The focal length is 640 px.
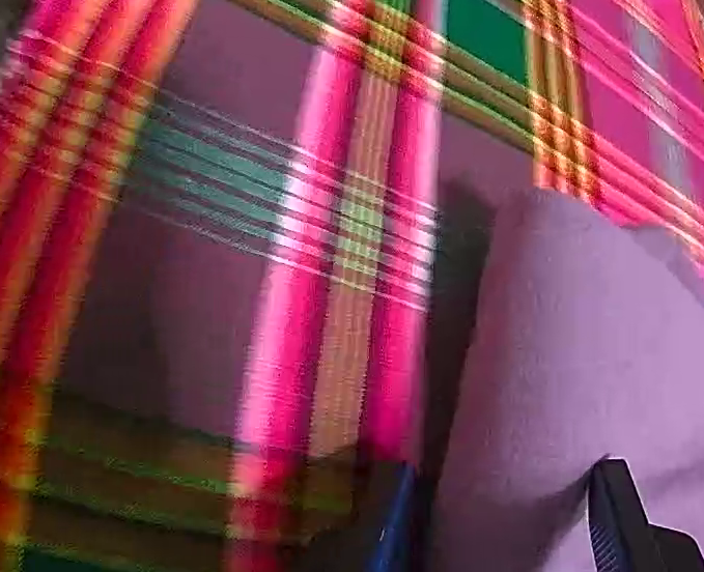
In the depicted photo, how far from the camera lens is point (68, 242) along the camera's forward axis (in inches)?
4.46

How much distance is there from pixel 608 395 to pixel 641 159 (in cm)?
14.5

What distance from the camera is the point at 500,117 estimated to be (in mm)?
194

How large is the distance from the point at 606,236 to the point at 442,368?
0.159ft

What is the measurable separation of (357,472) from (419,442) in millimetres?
17

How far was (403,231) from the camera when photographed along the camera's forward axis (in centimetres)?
15.6

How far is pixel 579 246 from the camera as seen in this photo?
13.2 cm

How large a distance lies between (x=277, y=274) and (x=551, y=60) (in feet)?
0.499

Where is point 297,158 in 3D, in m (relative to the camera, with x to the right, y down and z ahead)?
(-0.014, -0.030, 0.148)

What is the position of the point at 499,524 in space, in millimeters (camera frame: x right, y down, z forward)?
(26, 45, 112)

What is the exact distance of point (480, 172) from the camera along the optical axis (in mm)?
179

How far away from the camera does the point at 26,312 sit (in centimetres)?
10.5

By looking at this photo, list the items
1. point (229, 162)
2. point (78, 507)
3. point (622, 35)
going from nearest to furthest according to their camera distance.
1. point (78, 507)
2. point (229, 162)
3. point (622, 35)

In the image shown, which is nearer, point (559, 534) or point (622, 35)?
point (559, 534)

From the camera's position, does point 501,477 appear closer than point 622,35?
Yes

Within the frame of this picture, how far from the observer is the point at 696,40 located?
13.22 inches

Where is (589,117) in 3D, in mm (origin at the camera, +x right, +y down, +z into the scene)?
(87, -64, 223)

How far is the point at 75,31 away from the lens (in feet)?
0.419

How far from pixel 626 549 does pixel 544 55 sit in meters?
0.192

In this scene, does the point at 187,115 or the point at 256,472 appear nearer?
the point at 256,472

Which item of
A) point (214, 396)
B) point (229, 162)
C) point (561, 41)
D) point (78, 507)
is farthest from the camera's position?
point (561, 41)

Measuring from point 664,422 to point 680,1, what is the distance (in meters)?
0.343

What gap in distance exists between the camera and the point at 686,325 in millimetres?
141
